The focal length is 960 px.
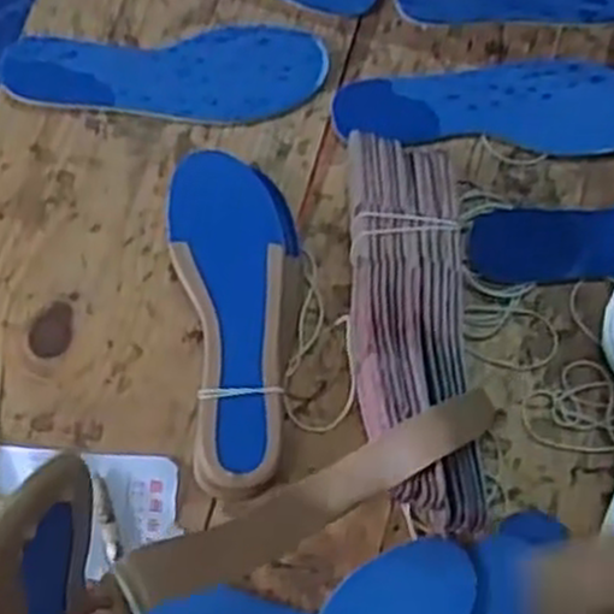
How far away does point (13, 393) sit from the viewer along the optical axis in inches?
25.70

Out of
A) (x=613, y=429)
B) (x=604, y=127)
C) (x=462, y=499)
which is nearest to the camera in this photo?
(x=462, y=499)

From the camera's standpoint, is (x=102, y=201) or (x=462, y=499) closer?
(x=462, y=499)

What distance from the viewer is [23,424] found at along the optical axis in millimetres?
646

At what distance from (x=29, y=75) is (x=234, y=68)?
5.96 inches

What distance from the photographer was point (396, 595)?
0.611m

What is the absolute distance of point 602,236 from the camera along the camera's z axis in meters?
0.686

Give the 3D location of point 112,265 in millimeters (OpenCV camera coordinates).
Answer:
(-138, -29, 682)

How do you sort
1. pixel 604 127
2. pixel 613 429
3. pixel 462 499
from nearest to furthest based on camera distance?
1. pixel 462 499
2. pixel 613 429
3. pixel 604 127

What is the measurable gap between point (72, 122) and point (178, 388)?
218 millimetres

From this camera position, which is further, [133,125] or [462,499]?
[133,125]

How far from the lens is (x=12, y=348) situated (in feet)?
2.173

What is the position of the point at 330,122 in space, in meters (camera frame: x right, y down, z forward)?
(0.017, -0.137, 0.721)

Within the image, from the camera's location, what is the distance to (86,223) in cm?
69.1

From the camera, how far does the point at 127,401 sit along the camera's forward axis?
2.147ft

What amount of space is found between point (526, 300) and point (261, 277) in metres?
0.188

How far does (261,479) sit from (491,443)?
0.520 feet

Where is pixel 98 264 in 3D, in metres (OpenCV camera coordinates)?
(-0.148, -0.030, 0.682)

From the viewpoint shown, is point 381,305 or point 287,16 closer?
point 381,305

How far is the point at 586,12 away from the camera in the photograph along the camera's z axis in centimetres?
75.5

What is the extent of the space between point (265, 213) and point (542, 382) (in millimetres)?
226

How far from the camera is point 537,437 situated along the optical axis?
2.142 feet

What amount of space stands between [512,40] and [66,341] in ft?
1.322
